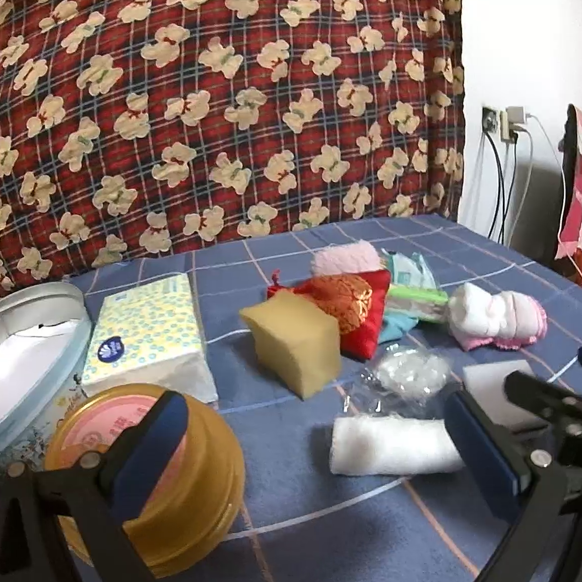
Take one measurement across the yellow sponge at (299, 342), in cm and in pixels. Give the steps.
True size ≈ 7.6 cm
Endpoints: (276, 294), (321, 388)
Size in pixels = √((321 - 276)² + (388 - 294)²) = 104 px
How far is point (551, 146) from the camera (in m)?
0.56
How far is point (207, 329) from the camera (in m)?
0.29
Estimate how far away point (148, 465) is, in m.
0.07
